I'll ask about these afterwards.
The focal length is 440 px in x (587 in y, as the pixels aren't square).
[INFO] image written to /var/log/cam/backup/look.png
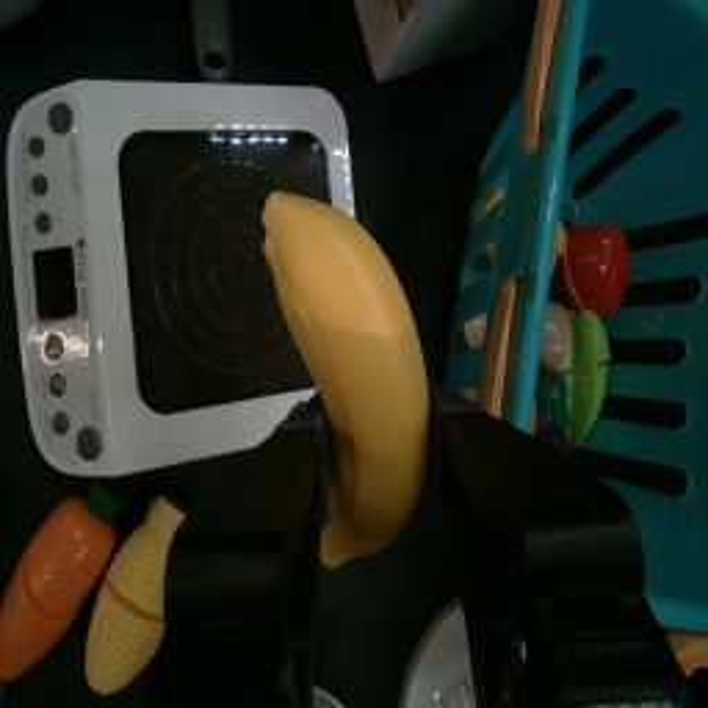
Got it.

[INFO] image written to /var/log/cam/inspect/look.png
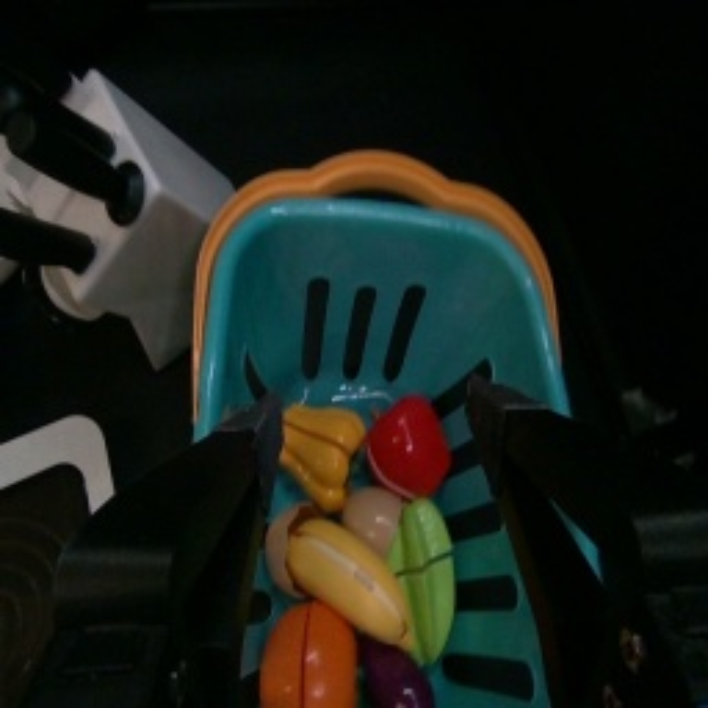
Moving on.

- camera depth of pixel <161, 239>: 23.1 centimeters.
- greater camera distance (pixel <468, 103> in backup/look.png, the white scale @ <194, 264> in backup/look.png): Pixel <468, 103> in backup/look.png.
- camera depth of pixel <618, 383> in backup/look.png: 29.2 centimeters.
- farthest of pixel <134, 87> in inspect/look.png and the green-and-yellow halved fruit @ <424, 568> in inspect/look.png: Pixel <134, 87> in inspect/look.png.
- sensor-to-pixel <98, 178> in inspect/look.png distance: 19.1 centimeters.
